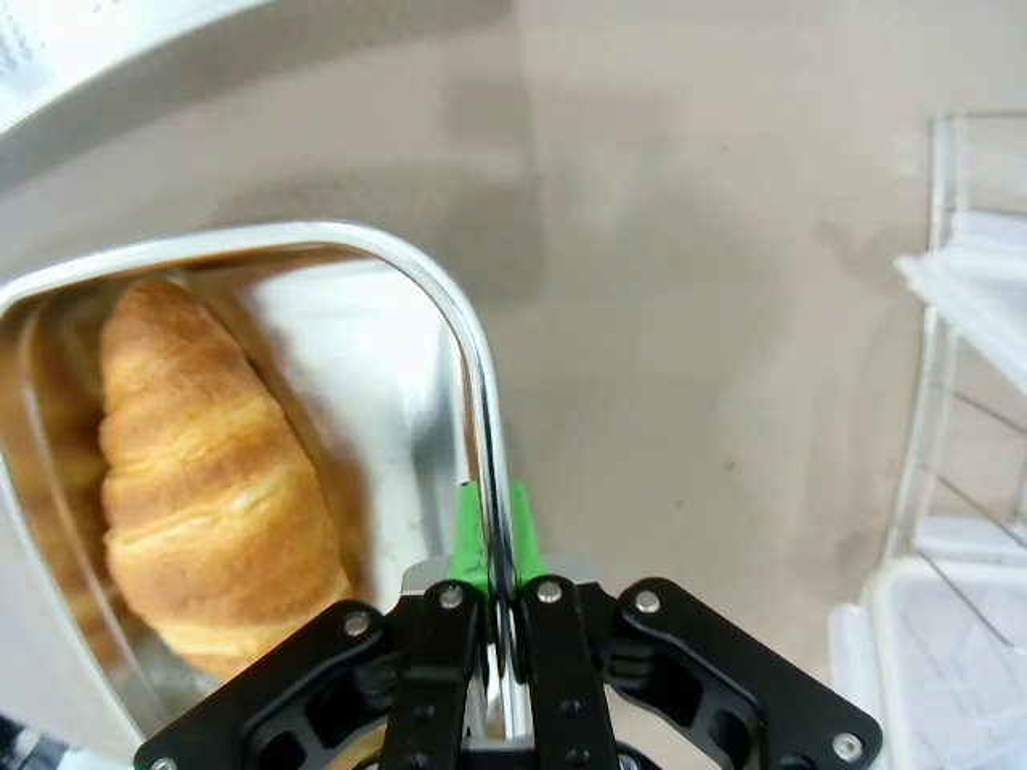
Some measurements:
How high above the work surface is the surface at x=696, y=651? Around 14.1 centimetres.
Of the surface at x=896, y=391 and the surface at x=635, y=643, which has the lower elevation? The surface at x=896, y=391.
